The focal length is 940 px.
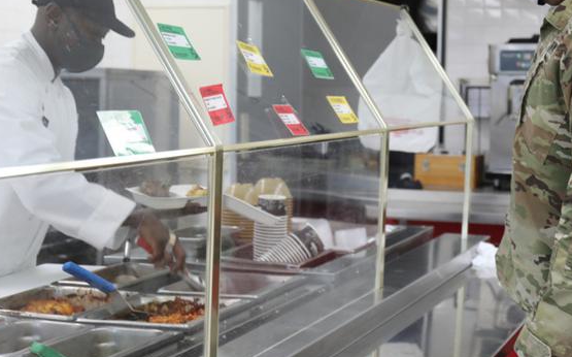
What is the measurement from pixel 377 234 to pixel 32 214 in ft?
4.22

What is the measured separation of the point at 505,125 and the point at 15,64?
3485 mm

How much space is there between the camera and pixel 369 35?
3021 millimetres

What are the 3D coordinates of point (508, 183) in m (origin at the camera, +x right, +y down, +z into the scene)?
(1.15, 0.02, 4.82)

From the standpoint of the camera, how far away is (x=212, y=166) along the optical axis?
1646 mm

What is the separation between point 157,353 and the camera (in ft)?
5.76

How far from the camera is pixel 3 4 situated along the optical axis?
1955 millimetres

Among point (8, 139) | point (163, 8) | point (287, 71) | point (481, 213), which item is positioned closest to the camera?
point (8, 139)

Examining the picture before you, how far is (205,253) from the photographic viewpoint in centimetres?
169

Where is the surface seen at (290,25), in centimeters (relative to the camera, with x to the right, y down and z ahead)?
(1, -43, 263)

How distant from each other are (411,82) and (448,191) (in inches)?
57.8

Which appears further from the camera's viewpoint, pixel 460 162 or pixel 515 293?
pixel 460 162

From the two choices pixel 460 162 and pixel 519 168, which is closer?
pixel 519 168

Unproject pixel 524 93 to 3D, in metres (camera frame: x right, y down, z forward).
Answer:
(0.48, -0.17, 1.89)

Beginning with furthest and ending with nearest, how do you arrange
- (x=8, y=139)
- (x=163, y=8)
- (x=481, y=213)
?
(x=481, y=213) → (x=163, y=8) → (x=8, y=139)

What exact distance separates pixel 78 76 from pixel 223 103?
1.04ft

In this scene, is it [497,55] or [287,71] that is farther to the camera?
[497,55]

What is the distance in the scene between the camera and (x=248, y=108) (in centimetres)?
223

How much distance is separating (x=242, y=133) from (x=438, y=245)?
1.44m

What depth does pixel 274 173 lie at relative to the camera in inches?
90.4

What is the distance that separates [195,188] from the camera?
1714 mm

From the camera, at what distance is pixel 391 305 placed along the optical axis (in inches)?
97.0

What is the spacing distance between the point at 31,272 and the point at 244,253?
663 millimetres
